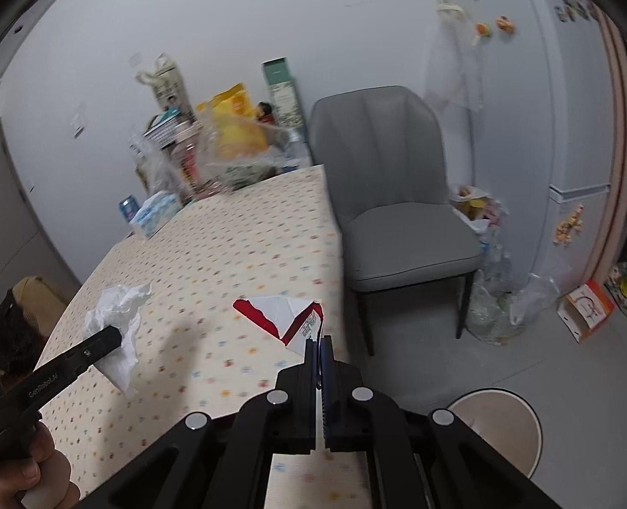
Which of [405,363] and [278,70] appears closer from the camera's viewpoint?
[278,70]

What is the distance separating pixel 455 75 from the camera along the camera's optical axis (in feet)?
2.533

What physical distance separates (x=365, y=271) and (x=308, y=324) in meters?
0.602

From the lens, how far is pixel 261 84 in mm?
861

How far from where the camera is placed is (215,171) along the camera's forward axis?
0.509 meters

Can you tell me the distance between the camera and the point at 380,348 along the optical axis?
3.223 ft

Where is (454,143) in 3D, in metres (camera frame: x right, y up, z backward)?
(0.632, 0.516, -0.986)

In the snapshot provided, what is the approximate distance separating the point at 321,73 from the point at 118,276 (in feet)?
3.145

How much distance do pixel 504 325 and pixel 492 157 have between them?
0.668 metres

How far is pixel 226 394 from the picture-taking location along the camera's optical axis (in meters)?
0.191

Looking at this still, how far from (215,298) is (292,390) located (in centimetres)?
24.8

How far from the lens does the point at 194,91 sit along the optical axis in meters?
0.848

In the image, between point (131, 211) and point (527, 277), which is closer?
point (131, 211)

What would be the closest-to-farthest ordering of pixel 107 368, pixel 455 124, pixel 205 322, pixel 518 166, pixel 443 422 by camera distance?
pixel 443 422
pixel 107 368
pixel 205 322
pixel 518 166
pixel 455 124

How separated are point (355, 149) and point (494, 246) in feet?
2.207

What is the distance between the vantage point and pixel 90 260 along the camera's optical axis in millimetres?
1285

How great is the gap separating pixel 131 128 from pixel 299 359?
0.969 meters

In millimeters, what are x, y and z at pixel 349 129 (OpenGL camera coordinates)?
(132, 461, -879)

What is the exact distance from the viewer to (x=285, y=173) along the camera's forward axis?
611 millimetres

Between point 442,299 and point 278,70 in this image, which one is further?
point 442,299

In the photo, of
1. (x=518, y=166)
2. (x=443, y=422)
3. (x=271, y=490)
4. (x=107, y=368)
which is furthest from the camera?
(x=518, y=166)

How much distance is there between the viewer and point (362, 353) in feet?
3.247

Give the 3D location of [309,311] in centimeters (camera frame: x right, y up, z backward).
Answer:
(-0.2, -3.1, -14.1)
